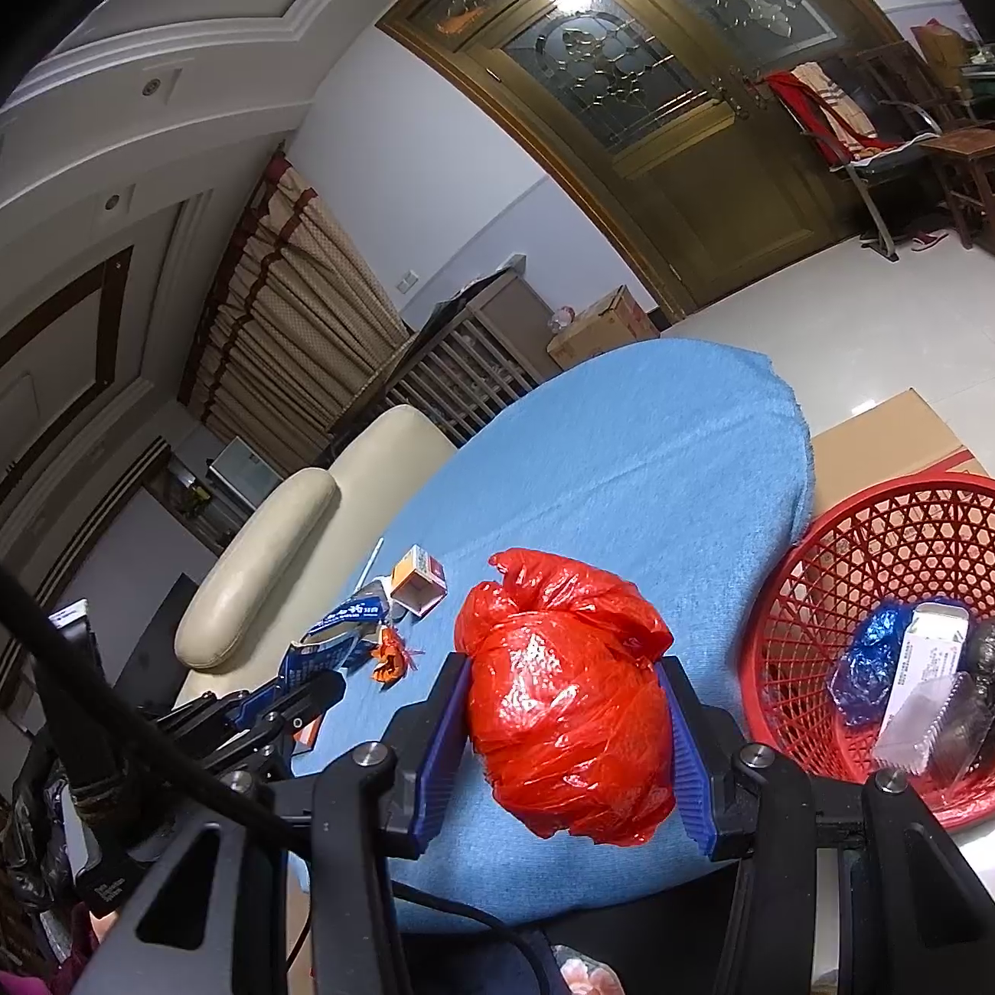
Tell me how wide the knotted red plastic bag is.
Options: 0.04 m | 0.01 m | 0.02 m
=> 0.04 m
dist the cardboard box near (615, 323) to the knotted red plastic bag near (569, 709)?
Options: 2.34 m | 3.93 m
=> 2.34 m
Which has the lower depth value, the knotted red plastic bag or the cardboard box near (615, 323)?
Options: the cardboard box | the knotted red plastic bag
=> the knotted red plastic bag
